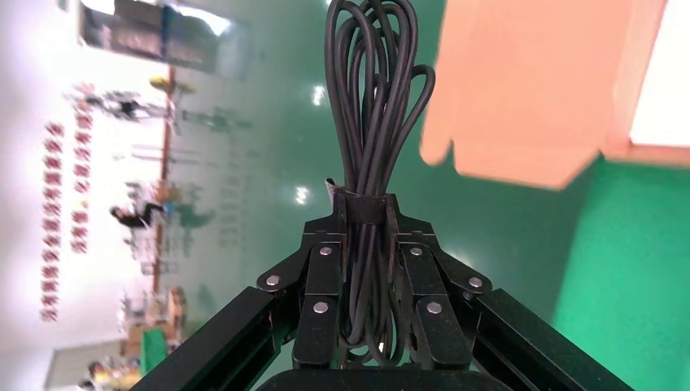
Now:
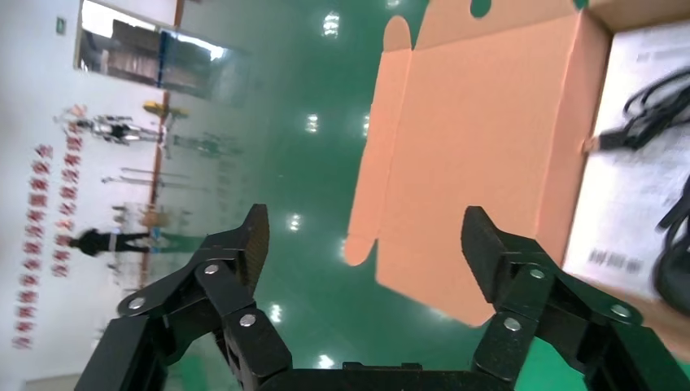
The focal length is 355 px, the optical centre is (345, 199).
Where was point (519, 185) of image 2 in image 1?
[598, 59]
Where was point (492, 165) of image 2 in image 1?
[571, 47]
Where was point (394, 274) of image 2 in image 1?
[472, 164]
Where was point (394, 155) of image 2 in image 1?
[467, 60]
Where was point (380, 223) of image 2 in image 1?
[452, 125]
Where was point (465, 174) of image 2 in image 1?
[544, 61]
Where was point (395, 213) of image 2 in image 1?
[469, 112]
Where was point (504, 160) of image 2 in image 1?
[583, 41]
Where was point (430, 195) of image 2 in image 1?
[507, 87]
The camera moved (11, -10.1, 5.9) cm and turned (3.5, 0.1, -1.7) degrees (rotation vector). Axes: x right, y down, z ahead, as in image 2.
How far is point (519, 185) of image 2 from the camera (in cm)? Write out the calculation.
Match in image 1: (598, 59)
Lens distortion: small
Corrected for the turn = (598, 59) rotated by (-3.5, -0.1, 1.7) degrees = (595, 91)
Disparity in y = 91 - 185 = -94 px
Pixels from centre = 91 - 199 = -108 px
Depth = (focal length * move down - pixels from centre * move ahead) / disparity = (355 * (-10.1) - (-108) * 5.9) / (-94) = (-3585.5 - (-637.2)) / (-94) = -2948.3 / (-94) = 31.4 cm
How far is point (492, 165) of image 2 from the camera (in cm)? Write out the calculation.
Match in image 1: (571, 47)
Lens distortion: small
Corrected for the turn = (571, 47) rotated by (-3.5, -0.1, 1.7) degrees = (569, 79)
Disparity in y = 79 - 165 = -86 px
Pixels from centre = 79 - 199 = -120 px
Depth = (focal length * move down - pixels from centre * move ahead) / disparity = (355 * (-10.1) - (-120) * 5.9) / (-86) = (-3585.5 - (-708)) / (-86) = -2877.5 / (-86) = 33.5 cm
